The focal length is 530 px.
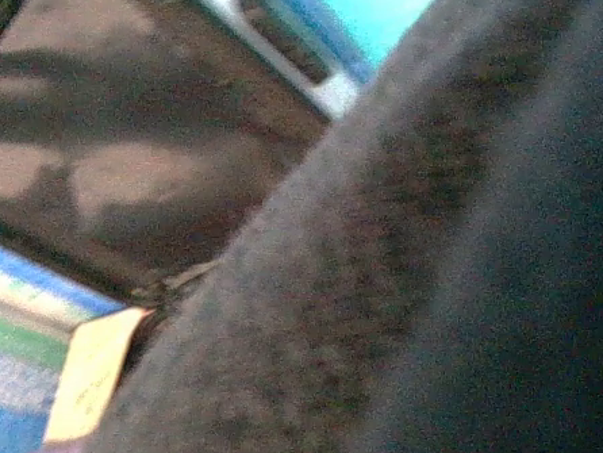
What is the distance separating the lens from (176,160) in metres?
0.44

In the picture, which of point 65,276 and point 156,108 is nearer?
point 156,108

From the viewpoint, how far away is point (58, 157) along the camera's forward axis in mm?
466

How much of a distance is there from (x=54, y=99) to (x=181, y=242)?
0.602ft

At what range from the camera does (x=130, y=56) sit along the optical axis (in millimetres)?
359

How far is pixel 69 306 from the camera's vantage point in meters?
0.90

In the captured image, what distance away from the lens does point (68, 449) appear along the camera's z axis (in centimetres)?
74.8

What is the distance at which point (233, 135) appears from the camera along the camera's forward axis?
0.41 metres

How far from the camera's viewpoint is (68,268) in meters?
0.58

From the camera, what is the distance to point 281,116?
37.8 centimetres

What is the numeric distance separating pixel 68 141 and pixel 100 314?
536 millimetres

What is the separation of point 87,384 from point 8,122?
51.0cm

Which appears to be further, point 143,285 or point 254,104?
point 143,285

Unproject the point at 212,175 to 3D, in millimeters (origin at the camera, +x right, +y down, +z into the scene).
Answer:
(-74, -43, 450)

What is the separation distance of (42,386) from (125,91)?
28.14 inches

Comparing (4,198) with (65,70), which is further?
(4,198)

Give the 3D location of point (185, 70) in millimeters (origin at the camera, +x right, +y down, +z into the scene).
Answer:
(-77, -103, 360)

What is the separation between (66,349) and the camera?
0.96m

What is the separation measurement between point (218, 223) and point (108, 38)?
199 mm

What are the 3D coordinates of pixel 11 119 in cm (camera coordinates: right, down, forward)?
(-23.3, -8.6, 43.8)

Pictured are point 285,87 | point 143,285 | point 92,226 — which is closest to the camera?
point 285,87

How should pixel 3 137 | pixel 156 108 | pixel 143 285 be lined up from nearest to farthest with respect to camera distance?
pixel 156 108
pixel 3 137
pixel 143 285

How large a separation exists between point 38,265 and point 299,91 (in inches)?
14.69
